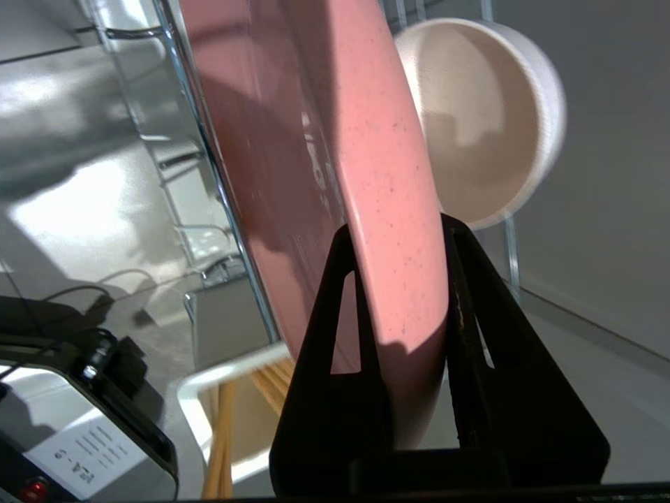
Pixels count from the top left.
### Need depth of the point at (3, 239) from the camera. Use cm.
71.5 cm.

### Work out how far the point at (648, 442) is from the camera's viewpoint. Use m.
0.378 m.

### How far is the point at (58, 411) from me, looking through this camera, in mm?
570 mm.

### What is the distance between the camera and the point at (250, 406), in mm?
314 mm.

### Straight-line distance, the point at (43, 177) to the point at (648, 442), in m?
0.812 m.

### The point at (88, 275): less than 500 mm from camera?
No.

